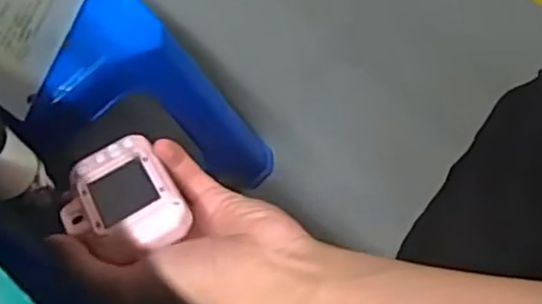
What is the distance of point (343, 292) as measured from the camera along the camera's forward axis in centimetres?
31.7

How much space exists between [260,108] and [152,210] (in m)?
0.76

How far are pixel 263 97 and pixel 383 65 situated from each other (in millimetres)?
208

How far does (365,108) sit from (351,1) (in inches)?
7.71

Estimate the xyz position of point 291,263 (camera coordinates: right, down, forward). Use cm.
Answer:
(1.1, 5.5, 34.0)

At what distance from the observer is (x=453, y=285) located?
0.976 feet

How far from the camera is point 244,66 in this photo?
1.14m

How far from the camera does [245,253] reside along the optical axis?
1.146ft

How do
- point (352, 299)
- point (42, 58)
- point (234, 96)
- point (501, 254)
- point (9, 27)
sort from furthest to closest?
point (234, 96) → point (42, 58) → point (9, 27) → point (501, 254) → point (352, 299)

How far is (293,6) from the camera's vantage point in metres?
1.17

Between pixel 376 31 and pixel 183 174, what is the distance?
789mm

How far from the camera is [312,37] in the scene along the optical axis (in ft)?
3.79

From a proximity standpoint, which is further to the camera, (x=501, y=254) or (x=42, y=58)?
(x=42, y=58)

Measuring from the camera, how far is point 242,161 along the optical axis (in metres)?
0.91

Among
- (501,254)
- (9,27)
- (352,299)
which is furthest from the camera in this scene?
(9,27)

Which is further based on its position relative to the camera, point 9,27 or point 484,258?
point 9,27

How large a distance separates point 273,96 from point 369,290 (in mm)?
835

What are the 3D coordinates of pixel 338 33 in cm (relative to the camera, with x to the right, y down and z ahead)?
(11.6, -20.5, 114.9)

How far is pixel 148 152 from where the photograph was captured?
1.314 ft

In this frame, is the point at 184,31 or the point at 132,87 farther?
the point at 184,31

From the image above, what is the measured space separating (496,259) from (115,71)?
1.227 ft

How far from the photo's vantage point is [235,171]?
35.60 inches

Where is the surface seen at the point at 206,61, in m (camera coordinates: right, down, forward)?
(-0.104, -0.151, 1.132)
